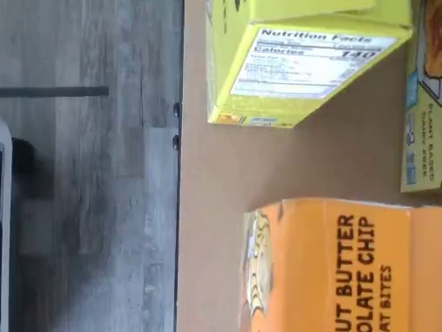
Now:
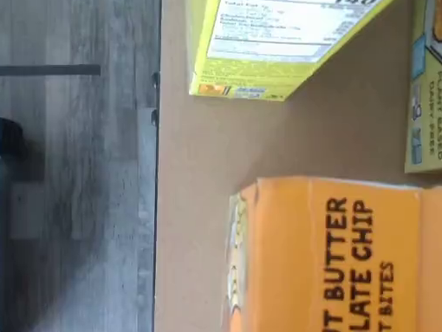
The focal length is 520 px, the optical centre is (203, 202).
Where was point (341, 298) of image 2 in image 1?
[350, 294]
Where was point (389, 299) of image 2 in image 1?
[388, 295]
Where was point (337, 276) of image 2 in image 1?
[346, 276]
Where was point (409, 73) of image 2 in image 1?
[404, 103]
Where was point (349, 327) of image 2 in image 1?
[356, 317]
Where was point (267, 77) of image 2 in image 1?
[279, 109]
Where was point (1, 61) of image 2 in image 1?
[12, 83]
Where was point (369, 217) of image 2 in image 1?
[371, 230]
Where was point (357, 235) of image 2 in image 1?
[362, 244]
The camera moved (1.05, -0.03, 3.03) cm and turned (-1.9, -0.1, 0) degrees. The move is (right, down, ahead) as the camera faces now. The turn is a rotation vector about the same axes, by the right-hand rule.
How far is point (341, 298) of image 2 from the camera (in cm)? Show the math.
Match in image 1: (350, 294)
Lens distortion: small
Corrected for the turn = (350, 294) rotated by (1.9, 0.1, 0) degrees = (350, 276)
Disparity in y = 276 − 298 = -22 px
Pixels from centre = 276 − 202 = 74 px
Depth = (focal length × move down − pixels from centre × move ahead) ÷ disparity = (520 × (-0.03) − 74 × 3.03) ÷ (-22) = (-15.6 − 224.22) ÷ (-22) = -239.82 ÷ (-22) = 10.9 cm
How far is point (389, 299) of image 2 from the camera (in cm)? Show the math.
Match in image 1: (388, 295)
Lens distortion: small
Corrected for the turn = (388, 295) rotated by (1.9, 0.1, 0) degrees = (388, 277)
Disparity in y = 277 − 299 = -22 px
Pixels from centre = 277 − 202 = 75 px
Depth = (focal length × move down − pixels from centre × move ahead) ÷ disparity = (520 × (-0.03) − 75 × 3.03) ÷ (-22) = (-15.6 − 227.25) ÷ (-22) = -242.85 ÷ (-22) = 11.0 cm
